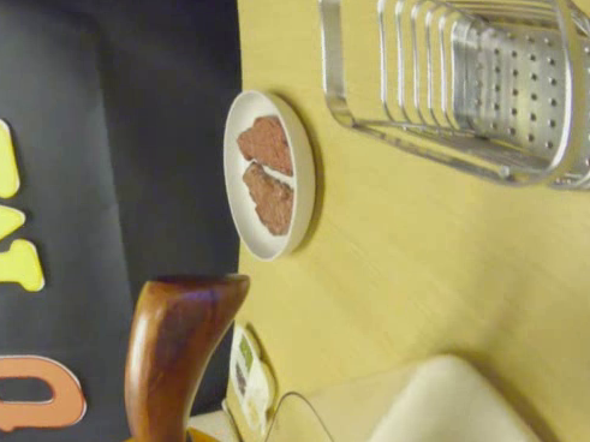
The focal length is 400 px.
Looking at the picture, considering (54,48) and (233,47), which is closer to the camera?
(54,48)

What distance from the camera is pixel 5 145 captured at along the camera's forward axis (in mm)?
468

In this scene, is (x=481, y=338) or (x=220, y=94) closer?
(x=481, y=338)

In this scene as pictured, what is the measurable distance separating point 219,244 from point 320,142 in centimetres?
35.5

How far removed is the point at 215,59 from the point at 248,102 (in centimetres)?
17.1

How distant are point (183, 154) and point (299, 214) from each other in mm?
293

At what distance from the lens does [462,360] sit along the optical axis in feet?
0.727

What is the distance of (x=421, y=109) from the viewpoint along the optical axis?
0.248 metres

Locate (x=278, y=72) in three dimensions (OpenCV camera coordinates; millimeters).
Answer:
(-6, -197, 421)

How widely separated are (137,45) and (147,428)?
0.580 m

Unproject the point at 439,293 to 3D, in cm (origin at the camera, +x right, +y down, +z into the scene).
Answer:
(10.4, 5.1, 25.2)

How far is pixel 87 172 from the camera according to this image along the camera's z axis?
0.534 metres

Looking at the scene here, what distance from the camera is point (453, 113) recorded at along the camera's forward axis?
0.718 ft

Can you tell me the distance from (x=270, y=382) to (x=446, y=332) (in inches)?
14.46

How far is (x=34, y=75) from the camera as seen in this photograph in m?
0.442

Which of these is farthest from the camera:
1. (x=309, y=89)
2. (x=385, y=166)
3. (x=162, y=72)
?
(x=162, y=72)

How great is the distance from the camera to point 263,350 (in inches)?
22.59

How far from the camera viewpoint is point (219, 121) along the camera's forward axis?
588mm

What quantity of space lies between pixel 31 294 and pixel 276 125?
0.556 m

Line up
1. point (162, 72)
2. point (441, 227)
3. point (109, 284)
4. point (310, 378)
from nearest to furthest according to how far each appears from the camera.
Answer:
1. point (441, 227)
2. point (310, 378)
3. point (162, 72)
4. point (109, 284)

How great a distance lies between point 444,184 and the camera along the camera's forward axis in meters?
0.241

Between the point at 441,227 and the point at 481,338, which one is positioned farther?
the point at 441,227

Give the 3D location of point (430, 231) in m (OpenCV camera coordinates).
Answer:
(0.097, 0.004, 0.258)
